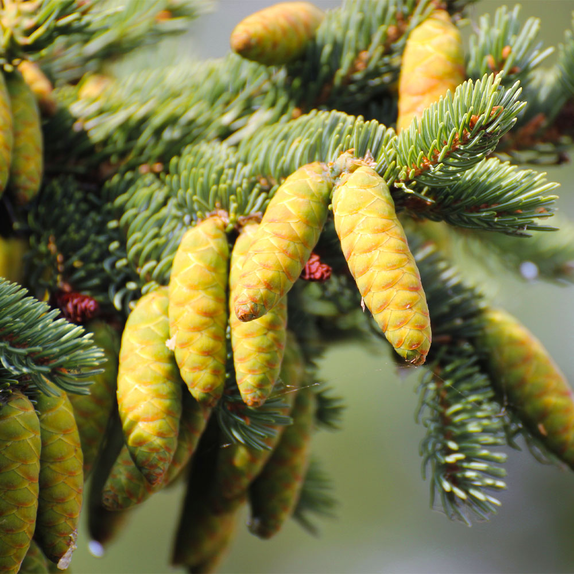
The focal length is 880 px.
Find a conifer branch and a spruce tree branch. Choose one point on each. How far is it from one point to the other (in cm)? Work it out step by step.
Conifer branch: at (489, 198), depth ≈ 25.1 cm
Spruce tree branch: at (457, 396), depth ≈ 28.7 cm
Gap across the image ≈ 6.1 cm
Depth gap = 28.7 − 25.1 = 3.6 cm
Total distance = √(gap across the image² + depth gap²) = √(6.1² + 3.6²) = 7.1 cm
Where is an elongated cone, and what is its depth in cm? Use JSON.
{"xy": [383, 262], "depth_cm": 21.9}
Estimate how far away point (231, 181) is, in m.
0.27
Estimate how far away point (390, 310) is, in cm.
21.5
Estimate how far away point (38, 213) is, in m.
0.29
